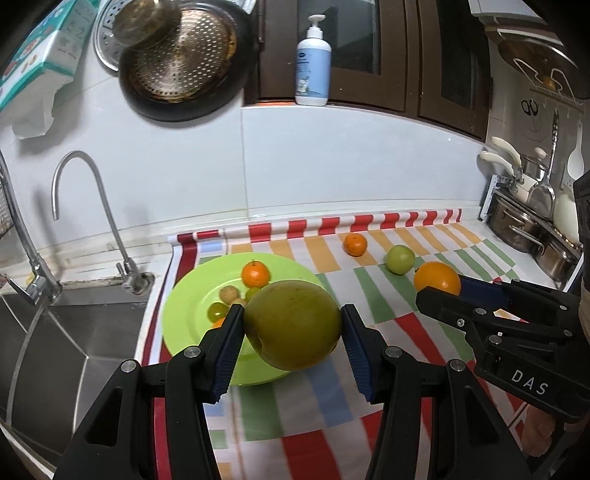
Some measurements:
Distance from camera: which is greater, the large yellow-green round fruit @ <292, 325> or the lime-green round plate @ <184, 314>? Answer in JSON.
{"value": "lime-green round plate"}
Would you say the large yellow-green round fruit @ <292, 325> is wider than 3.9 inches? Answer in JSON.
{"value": false}
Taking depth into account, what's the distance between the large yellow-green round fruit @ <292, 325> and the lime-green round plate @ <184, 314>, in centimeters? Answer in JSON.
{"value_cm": 23}
